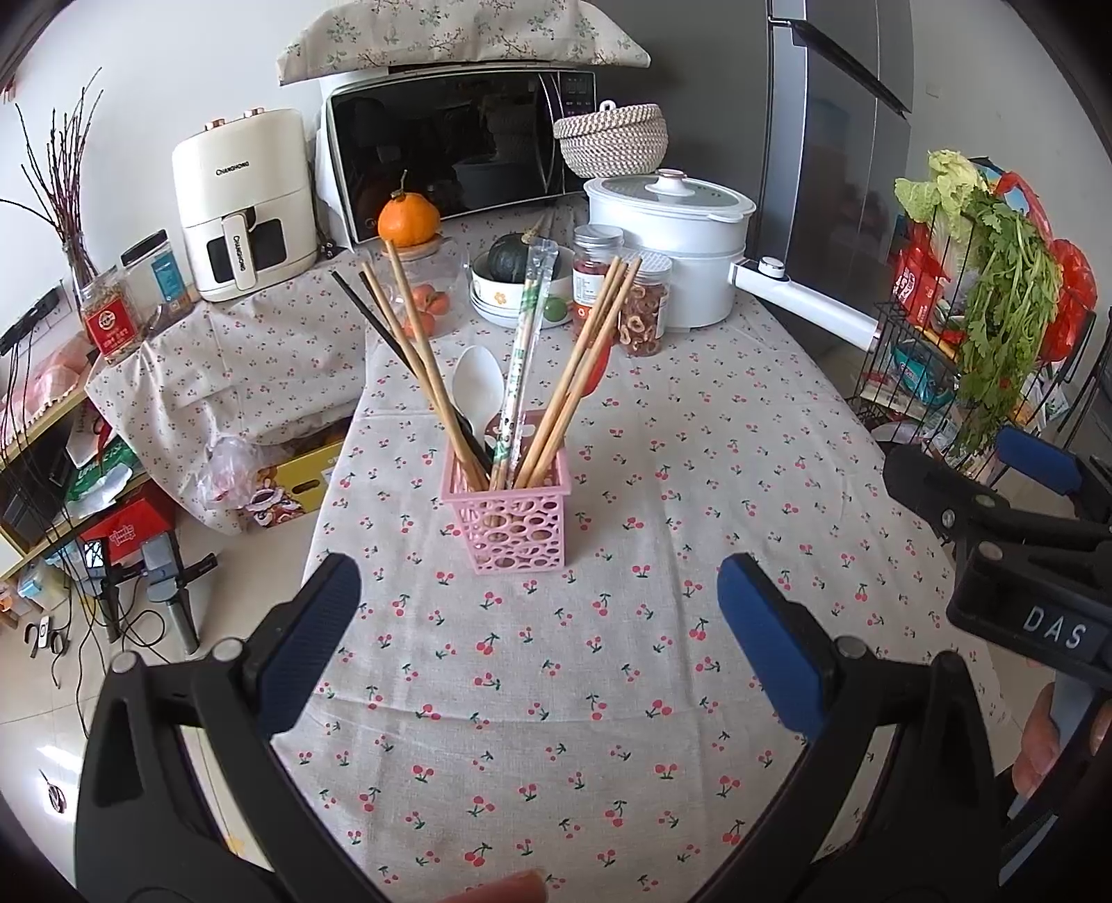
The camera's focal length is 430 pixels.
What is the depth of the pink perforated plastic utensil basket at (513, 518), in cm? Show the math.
Actual size ≈ 7.1 cm
Opposite edges: (451, 511), (565, 511)
Size in pixels = 565 - 451 = 114 px
Depth = focal length × actual size / size in pixels = 430 × 7.1 / 114 = 26.8 cm
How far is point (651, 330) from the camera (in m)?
0.485
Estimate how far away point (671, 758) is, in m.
0.201
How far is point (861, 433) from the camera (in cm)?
38.9
